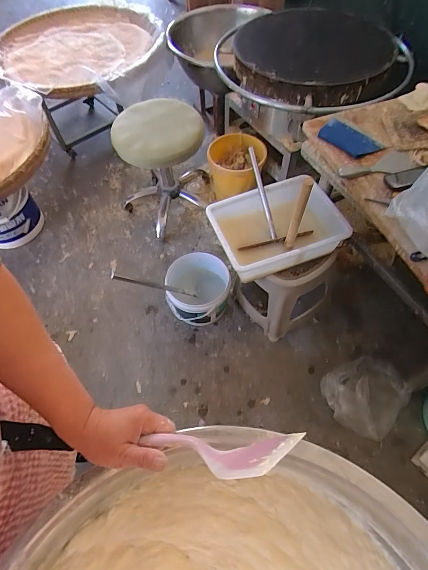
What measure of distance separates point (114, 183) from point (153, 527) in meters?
1.624

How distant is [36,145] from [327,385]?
1327 millimetres

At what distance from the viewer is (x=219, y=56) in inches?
49.62

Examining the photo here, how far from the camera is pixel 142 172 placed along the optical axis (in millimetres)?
1707

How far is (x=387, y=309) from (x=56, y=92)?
63.13 inches

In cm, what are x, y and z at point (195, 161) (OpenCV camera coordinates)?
(-8.9, -60.5, 165.5)

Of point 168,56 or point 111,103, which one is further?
point 111,103

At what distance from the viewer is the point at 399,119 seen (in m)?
0.903

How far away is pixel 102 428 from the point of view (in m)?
0.366

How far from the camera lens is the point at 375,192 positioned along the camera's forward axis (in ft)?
2.713

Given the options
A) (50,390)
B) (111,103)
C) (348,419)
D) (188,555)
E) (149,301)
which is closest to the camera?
(50,390)

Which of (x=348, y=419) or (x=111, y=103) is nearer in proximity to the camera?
(x=348, y=419)

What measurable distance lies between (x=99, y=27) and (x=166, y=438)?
84.23 inches

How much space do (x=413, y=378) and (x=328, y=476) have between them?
0.803m

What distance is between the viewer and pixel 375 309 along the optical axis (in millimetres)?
1228

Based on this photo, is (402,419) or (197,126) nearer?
(402,419)

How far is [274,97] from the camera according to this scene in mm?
1097

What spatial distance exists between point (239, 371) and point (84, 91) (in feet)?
4.406

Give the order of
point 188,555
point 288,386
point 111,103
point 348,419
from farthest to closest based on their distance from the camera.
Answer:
point 111,103 > point 288,386 > point 348,419 > point 188,555

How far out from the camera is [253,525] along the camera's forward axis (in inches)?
16.28

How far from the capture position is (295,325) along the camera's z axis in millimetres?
1194

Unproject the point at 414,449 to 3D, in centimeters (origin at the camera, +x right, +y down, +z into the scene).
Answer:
(61.5, 50.5, 103.5)

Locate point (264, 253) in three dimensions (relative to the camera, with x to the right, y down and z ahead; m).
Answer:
(0.150, -0.094, 1.010)
